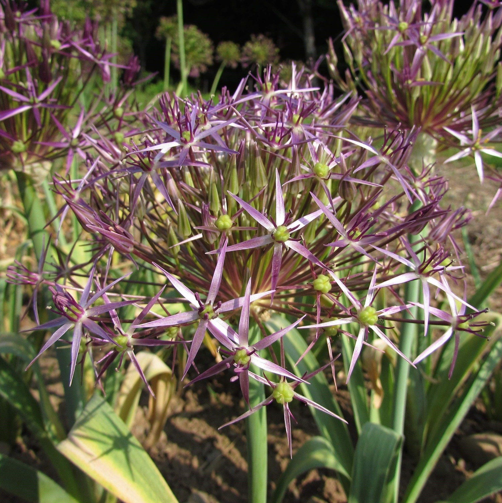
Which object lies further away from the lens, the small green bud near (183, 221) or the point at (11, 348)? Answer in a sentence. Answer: Between the small green bud near (183, 221) and the point at (11, 348), the greater distance from the camera belongs to the point at (11, 348).
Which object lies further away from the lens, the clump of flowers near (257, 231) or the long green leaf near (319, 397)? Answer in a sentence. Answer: Between the clump of flowers near (257, 231) and the long green leaf near (319, 397), the greater distance from the camera belongs to the long green leaf.
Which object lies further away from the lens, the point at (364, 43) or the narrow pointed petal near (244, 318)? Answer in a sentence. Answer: Between the point at (364, 43) and the narrow pointed petal near (244, 318), the greater distance from the camera belongs to the point at (364, 43).
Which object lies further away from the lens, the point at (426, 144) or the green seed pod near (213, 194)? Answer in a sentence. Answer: Between the point at (426, 144) and the green seed pod near (213, 194), the greater distance from the camera belongs to the point at (426, 144).
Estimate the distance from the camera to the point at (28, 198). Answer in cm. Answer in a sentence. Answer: The point at (28, 198) has a depth from the camera of 31.5 centimetres.
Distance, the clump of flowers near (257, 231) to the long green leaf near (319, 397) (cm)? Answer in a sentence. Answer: The actual distance between the clump of flowers near (257, 231) and the long green leaf near (319, 397) is close to 11.3 centimetres.
